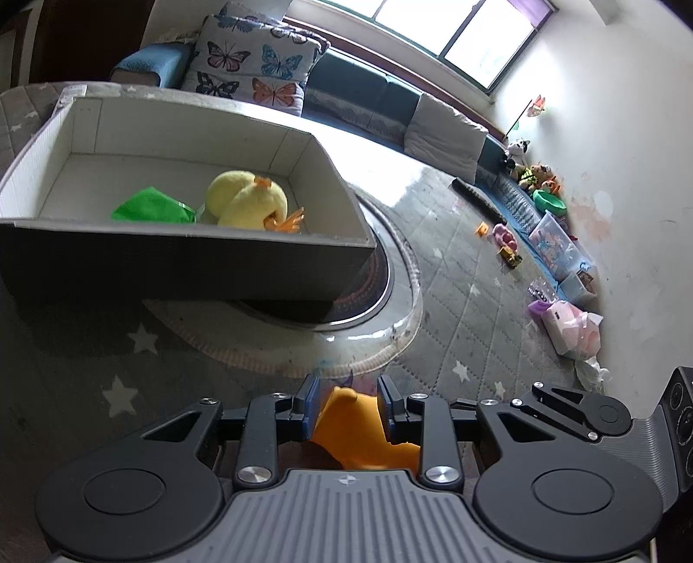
Operator: For this image, is the camera closer to the yellow plush duck @ [247, 202] or not, when compared with the spot at pixel [170, 378]? True or false?
Robot: false
Operator: How much distance separates the camera from the spot at pixel [224, 125]?
Robot: 0.276 m
Operator: Report the depth value at the spot at pixel [525, 131].
Robot: 2.099 m
Operator: The green packet @ [150, 212] closer than 0.09 m to the lens? True or false?
Robot: false
Operator: How far does the camera sit from the spot at pixel [482, 235]?
Robot: 0.563 m
Operator: does the camera sit more than 0.1 m from the grey box @ [173, 260]
True or false?
Robot: true
Operator: What's the camera's distance to the spot at pixel [100, 420]?
Robot: 0.133 m
